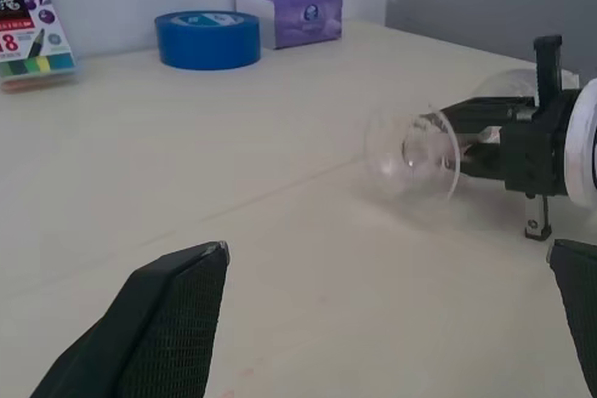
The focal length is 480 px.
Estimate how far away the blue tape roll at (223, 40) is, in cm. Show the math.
Physical size ≈ 11.2 cm
Endpoints: (159, 40), (259, 40)
Size in pixels = 259 − 159 = 100 px
Distance from the camera = focal length × physical size / size in pixels = 480 × 11.2 / 100 = 53.8 cm
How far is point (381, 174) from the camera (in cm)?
31.8
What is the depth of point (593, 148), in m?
0.227
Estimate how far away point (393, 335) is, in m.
0.213
